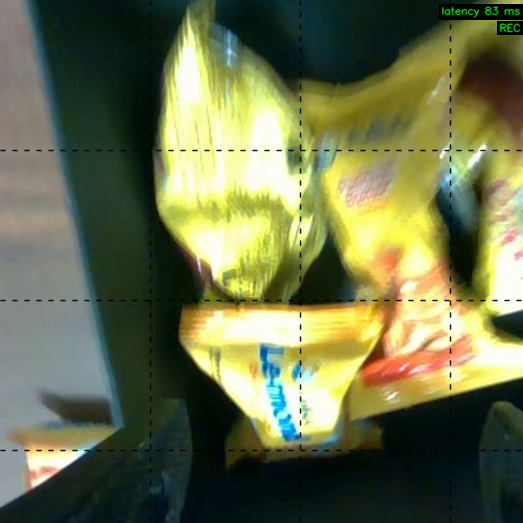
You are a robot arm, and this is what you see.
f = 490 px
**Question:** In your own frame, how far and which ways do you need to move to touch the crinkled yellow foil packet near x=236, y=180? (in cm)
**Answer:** Left 3.3 centimeters, up 2.1 centimeters, forward 9.2 centimeters.

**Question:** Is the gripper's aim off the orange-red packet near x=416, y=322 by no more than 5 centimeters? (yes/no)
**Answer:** Yes.

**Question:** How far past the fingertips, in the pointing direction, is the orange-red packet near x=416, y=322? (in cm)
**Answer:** 6.0 centimeters.

